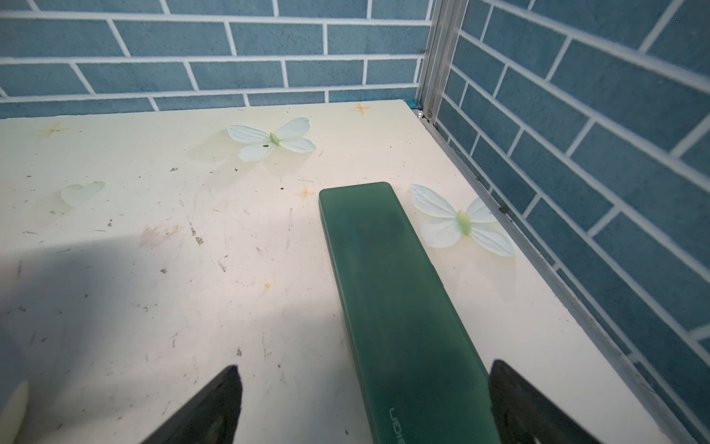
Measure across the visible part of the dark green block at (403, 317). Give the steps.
Physical size ≈ 7.5 cm
Edges: (346, 331), (453, 306)
Apparent size = sqrt((453 - 346)^2 + (331 - 306)^2) = 110 px
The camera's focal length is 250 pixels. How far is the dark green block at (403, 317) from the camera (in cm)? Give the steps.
Depth = focal length * physical size / apparent size = 250 * 7.5 / 110 = 17.0 cm
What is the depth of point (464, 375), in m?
0.146
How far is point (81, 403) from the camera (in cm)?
14.1
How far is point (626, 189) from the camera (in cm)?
20.6
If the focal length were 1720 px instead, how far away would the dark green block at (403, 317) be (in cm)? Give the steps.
Depth = focal length * physical size / apparent size = 1720 * 7.5 / 110 = 117.3 cm
